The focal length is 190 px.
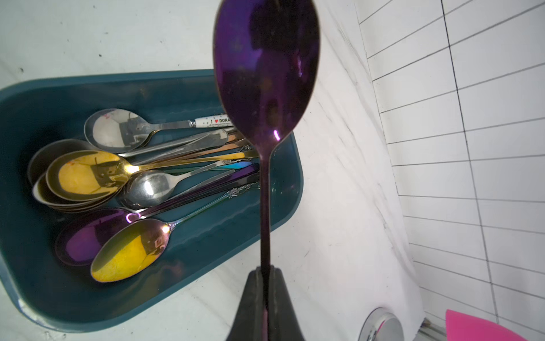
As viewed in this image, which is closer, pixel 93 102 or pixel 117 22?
pixel 93 102

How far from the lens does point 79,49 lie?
17.5cm

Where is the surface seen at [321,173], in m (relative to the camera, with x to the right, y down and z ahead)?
(0.087, 0.005, 0.351)

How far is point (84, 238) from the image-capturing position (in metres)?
0.15

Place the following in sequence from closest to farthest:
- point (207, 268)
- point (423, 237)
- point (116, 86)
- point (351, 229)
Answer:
1. point (116, 86)
2. point (207, 268)
3. point (351, 229)
4. point (423, 237)

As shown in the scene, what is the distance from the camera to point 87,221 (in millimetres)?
154

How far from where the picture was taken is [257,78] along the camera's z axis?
8.7 centimetres

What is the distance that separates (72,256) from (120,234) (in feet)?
0.10

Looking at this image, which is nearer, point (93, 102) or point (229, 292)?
point (93, 102)

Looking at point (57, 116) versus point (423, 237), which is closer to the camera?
point (57, 116)

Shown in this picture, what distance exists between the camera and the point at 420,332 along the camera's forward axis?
53.7 centimetres

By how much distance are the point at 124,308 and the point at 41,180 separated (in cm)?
10.8

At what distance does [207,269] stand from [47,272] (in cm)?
11.1

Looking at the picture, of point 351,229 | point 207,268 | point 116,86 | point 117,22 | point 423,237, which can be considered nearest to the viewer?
point 116,86

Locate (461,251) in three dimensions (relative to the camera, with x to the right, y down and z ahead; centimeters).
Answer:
(43.5, 17.4, 46.1)

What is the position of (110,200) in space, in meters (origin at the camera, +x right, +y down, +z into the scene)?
(-0.150, 0.026, 0.171)

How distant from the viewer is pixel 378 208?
45.1cm

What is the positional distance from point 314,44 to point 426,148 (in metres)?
0.49

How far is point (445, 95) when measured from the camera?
0.40 meters

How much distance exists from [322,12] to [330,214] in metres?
0.36

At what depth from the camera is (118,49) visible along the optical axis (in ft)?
0.63

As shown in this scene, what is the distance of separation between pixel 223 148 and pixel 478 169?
0.50 m

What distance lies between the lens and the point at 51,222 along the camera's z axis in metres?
0.15
